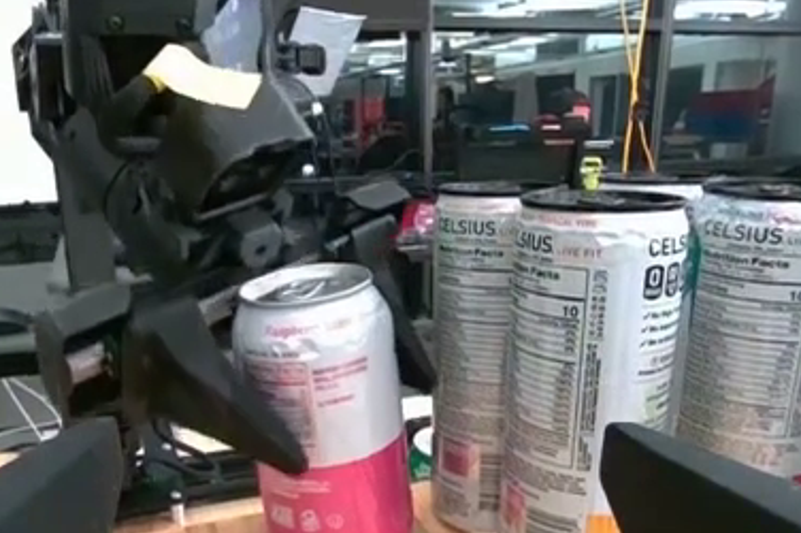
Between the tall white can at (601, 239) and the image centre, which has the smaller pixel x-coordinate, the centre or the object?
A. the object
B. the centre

B

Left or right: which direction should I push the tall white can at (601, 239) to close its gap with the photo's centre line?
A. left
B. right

A

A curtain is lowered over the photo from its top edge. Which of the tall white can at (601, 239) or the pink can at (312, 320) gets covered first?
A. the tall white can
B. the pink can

A

